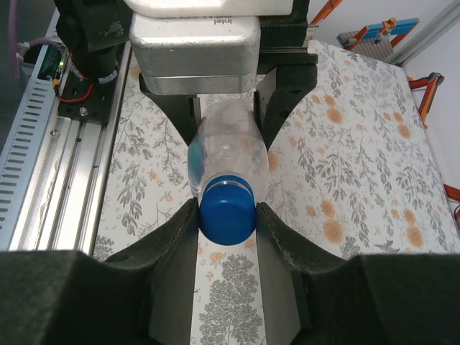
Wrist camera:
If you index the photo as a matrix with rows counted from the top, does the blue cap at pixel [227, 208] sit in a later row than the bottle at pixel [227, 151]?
yes
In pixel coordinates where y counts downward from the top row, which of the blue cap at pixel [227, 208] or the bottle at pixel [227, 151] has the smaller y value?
the bottle
